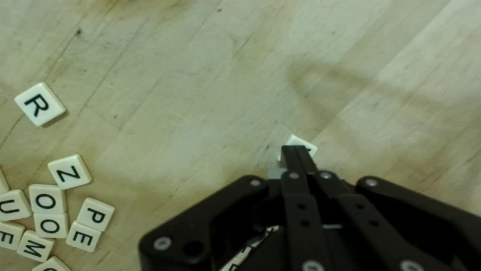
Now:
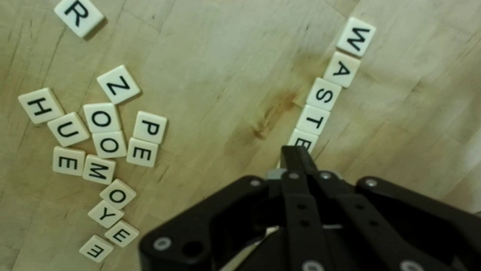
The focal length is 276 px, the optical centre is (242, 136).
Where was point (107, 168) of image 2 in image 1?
[44, 246]
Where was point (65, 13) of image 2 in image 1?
[25, 104]
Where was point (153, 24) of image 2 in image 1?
[114, 123]
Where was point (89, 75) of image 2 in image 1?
[41, 158]
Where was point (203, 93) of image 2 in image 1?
[155, 190]
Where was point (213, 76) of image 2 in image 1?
[168, 176]
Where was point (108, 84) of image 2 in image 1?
[58, 171]
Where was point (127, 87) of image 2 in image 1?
[78, 176]
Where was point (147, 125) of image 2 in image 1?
[92, 213]
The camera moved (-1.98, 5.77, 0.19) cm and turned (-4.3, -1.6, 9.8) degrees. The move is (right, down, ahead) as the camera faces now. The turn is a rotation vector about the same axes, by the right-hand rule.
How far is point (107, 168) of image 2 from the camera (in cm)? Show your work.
Match in image 1: (44, 246)
Lens distortion: small
Corrected for the turn = (44, 246) rotated by (4.3, 1.6, -9.8) degrees = (80, 251)
Shift in y = 251 − 168 = 83 px
Pixels from centre = 251 − 136 = 115 px
Depth = (focal length × move down − pixels from centre × move ahead) ÷ shift = (276 × 5.77 − 115 × 0.19) ÷ 83 = (1592.52 − 21.85) ÷ 83 = 1570.67 ÷ 83 = 18.9 cm
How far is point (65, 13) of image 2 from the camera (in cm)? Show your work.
Match in image 1: (25, 104)
Lens distortion: small
Corrected for the turn = (25, 104) rotated by (4.3, 1.6, -9.8) degrees = (32, 120)
Shift in y = 120 − 13 = 107 px
Pixels from centre = 120 − 136 = -16 px
Depth = (focal length × move down − pixels from centre × move ahead) ÷ shift = (276 × 5.77 − (-16) × 0.19) ÷ 107 = (1592.52 − (-3.04)) ÷ 107 = 1595.56 ÷ 107 = 14.9 cm
